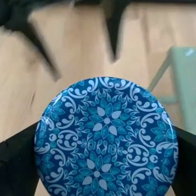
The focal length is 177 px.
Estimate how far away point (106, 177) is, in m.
0.075
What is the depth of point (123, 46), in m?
0.412
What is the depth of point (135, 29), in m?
0.435
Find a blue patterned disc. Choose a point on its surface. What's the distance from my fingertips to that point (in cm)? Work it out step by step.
Where the fingertips would meet: pixel (103, 127), depth ≈ 10.9 cm
Blue patterned disc: pixel (106, 135), depth ≈ 7.7 cm
Forward = object depth - fingertip depth = 7.7 - 10.9 = -3.2 cm
Right of the fingertips ≈ -0.1 cm
Down from the fingertips ≈ -0.2 cm
Total distance = sqrt(forward^2 + right^2 + down^2) = sqrt((-3.2)^2 + (-0.1)^2 + (-0.2)^2) = 3.2 cm
